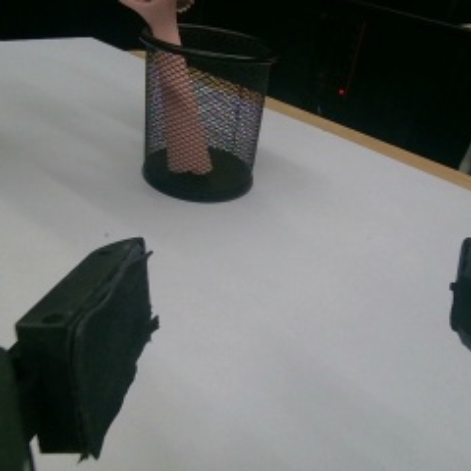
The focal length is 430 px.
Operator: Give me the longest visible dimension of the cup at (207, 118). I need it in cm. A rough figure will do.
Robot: 12 cm
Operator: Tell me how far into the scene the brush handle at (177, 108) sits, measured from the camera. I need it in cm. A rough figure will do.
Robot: 26 cm
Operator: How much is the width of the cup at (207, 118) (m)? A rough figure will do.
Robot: 0.08 m
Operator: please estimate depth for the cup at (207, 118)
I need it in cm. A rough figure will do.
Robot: 27 cm
